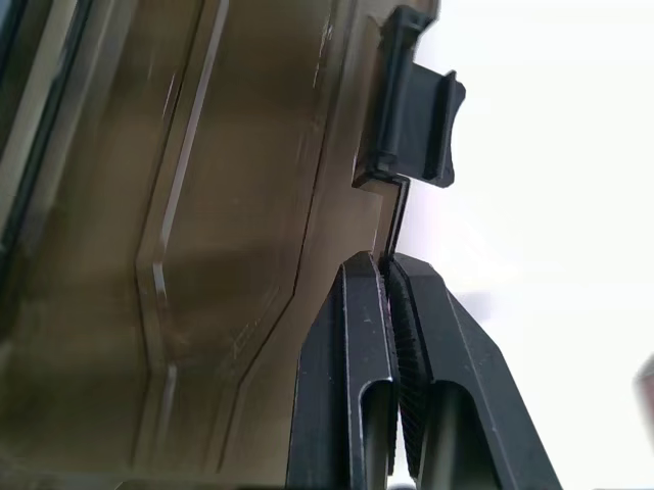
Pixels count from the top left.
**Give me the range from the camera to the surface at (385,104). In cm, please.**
I'd estimate 9.4 centimeters.

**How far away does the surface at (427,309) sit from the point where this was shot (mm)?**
70 millimeters or so.

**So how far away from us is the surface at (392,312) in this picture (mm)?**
Approximately 76 millimeters.

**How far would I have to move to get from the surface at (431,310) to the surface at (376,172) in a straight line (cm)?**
Around 3.8 centimeters, point to point.

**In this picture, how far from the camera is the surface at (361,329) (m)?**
The depth is 0.067 meters.

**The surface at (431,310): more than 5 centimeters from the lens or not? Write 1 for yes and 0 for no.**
1

